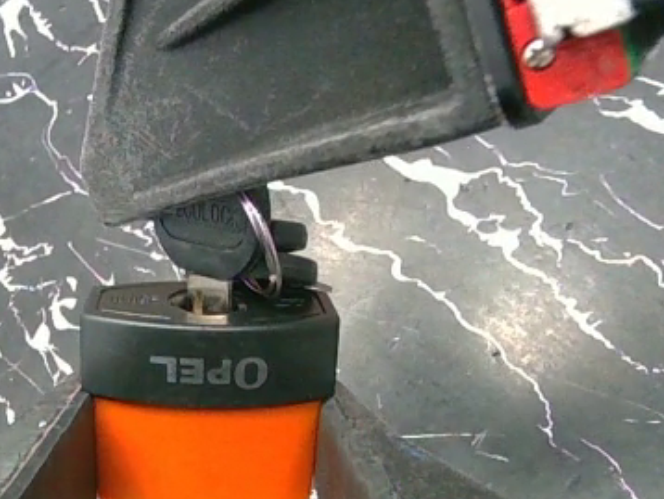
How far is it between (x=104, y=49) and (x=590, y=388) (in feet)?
0.59

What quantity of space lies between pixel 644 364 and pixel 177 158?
176 mm

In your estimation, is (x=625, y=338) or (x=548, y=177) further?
(x=548, y=177)

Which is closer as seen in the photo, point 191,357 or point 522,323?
point 191,357

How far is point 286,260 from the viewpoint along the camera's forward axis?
0.435ft

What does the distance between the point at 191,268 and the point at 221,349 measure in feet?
0.05

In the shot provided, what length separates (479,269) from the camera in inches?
9.95

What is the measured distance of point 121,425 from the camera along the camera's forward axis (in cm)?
12.4

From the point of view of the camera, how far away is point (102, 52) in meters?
0.11

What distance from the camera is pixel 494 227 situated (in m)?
0.26

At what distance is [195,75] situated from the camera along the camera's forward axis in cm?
10.5

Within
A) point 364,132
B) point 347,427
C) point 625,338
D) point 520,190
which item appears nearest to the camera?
point 364,132

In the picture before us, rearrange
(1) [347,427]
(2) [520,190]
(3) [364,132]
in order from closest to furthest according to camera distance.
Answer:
(3) [364,132] < (1) [347,427] < (2) [520,190]

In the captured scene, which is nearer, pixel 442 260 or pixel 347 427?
pixel 347 427

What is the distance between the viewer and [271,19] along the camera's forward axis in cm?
9.5

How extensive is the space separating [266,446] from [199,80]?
0.209 ft

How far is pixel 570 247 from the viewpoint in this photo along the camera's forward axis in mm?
252

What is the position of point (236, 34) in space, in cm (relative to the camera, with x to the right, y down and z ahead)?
(-1.3, -2.9, 9.9)

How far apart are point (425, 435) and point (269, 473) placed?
0.369 feet

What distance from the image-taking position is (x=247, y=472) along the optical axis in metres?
0.13

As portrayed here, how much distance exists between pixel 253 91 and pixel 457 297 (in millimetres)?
162

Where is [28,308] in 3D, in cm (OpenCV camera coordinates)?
(-11.7, 2.3, 26.8)

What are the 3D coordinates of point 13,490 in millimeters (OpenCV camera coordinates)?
(-37, 28, 79)
